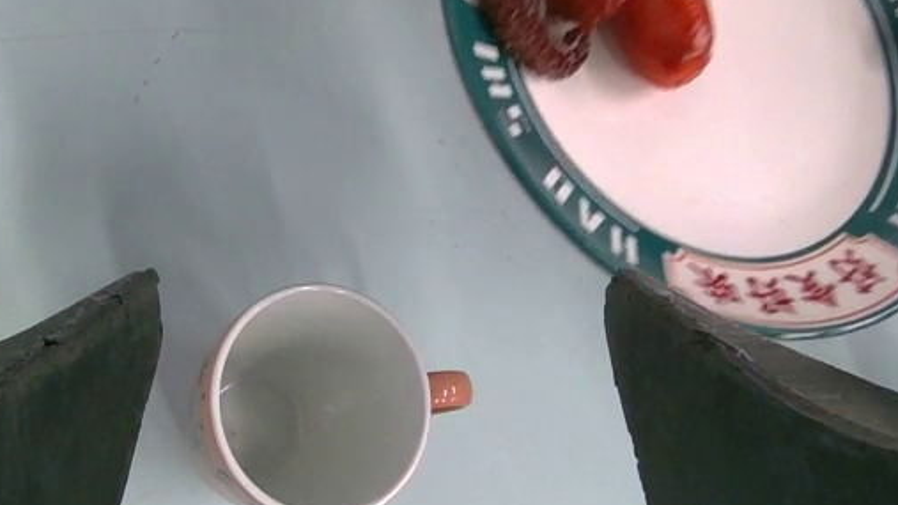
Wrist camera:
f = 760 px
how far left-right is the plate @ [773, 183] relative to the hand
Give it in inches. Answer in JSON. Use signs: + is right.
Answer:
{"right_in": 4.7}
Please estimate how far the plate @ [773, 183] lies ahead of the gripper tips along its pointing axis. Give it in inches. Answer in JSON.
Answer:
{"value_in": 2.7}
